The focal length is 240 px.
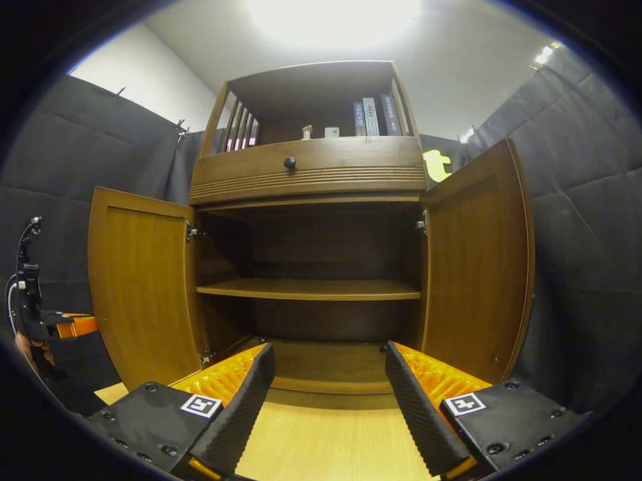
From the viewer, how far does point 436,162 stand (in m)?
1.289

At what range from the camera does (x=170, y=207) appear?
0.448m

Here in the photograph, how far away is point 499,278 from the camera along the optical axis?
191mm

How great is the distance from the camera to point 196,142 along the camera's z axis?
1.171 meters

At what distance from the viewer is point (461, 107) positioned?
128.8 centimetres

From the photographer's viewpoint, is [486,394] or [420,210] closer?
[486,394]

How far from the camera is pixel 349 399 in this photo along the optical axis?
1.641 ft

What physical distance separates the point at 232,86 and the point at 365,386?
115.4 cm

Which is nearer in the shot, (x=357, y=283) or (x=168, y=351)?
(x=168, y=351)

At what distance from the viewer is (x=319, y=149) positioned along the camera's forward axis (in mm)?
481

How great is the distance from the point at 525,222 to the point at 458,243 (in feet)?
0.502

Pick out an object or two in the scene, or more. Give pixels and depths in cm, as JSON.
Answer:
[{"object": "shoe cabinet", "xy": [310, 273], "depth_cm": 79.8}]

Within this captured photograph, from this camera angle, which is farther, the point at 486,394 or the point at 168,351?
the point at 168,351

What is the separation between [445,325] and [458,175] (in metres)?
0.271

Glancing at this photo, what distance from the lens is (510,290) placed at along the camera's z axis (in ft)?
0.548

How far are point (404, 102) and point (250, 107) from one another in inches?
24.38

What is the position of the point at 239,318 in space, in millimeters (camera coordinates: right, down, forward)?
(-280, 300, 715)

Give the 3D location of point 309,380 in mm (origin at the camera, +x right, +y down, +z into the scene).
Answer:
(-34, 405, 493)
